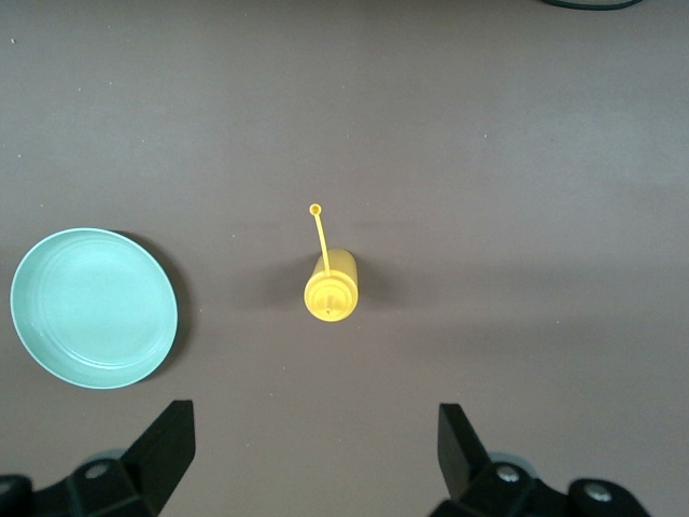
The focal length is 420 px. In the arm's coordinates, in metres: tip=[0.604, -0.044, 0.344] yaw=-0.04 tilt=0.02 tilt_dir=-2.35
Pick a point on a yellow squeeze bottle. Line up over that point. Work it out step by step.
Yellow squeeze bottle: pixel (331, 293)
Where the gripper would land: (336, 300)
Error right in the picture ≈ -0.004 m
Error up in the picture ≈ 0.006 m
Picture right, in the arm's axes = (cos(yaw), sin(yaw)) = (cos(-0.04), sin(-0.04)) = (0.999, -0.040)
Picture up, in the arm's axes = (-sin(yaw), cos(yaw)) = (0.040, 0.999)
Move = error right × picture right + error up × picture up = -0.004 × (0.999, -0.040) + 0.006 × (0.040, 0.999) = (-0.004, 0.006) m
Goal = tip + move = (0.604, -0.044) + (-0.004, 0.006) = (0.600, -0.038) m
Distance to move = √((-0.004)² + 0.006²) = 0.007 m
Already lined up (within 0.02 m)? 0.007 < 0.02, so yes
